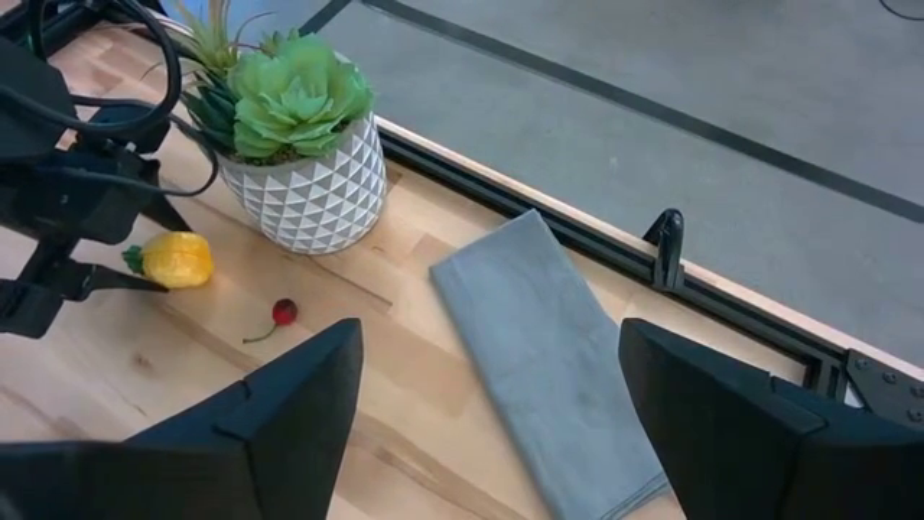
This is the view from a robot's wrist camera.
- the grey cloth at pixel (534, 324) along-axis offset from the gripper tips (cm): 25.4
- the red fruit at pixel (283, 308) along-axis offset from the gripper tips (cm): 25.7
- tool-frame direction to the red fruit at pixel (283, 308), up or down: down
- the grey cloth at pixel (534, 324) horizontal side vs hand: right
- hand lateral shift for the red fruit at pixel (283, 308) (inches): left 6.3
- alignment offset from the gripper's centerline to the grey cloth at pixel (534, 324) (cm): right 5.1, down 13.4
